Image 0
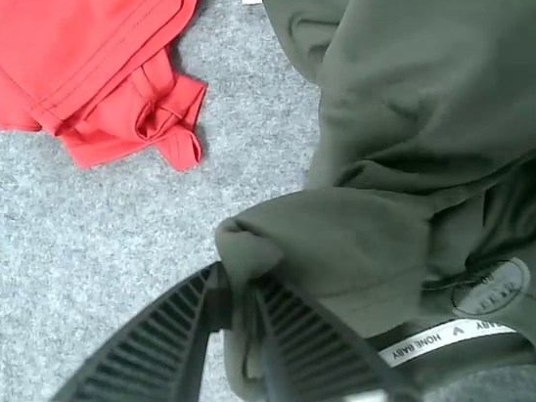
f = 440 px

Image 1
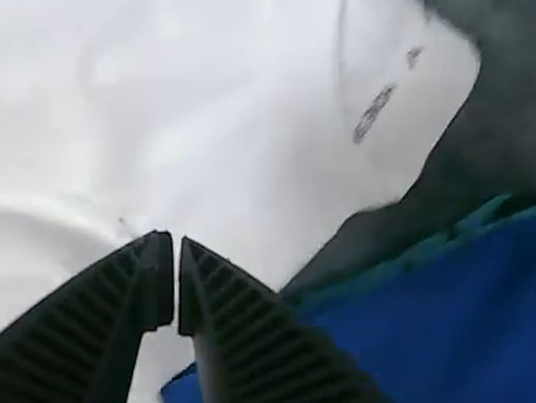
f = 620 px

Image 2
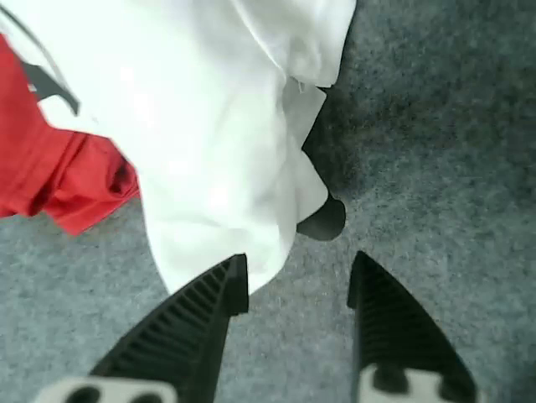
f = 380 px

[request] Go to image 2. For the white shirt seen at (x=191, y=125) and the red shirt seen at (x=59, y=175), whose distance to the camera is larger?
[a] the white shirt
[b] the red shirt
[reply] [b]
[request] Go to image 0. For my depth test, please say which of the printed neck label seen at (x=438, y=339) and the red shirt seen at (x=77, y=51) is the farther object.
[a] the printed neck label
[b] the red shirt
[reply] [b]
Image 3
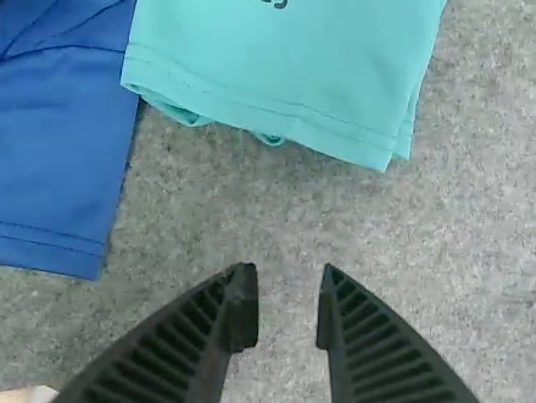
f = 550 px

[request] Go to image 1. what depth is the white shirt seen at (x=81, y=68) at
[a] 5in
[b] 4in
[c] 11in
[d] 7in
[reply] [d]
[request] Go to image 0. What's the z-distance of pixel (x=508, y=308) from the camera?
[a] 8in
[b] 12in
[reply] [a]
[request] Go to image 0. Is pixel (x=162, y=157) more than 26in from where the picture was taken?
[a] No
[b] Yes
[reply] [a]
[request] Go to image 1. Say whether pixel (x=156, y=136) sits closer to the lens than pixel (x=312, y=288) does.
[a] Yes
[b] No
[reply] [a]
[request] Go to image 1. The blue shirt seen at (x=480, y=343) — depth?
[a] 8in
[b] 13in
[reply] [a]
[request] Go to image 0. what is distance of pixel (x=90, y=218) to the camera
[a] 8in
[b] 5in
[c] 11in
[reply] [c]
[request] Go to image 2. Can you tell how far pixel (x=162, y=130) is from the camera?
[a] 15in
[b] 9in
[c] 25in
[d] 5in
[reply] [d]
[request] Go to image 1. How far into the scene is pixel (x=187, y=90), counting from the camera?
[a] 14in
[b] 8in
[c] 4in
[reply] [b]
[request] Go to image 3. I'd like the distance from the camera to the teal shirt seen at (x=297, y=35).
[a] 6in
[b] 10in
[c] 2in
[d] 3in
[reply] [b]
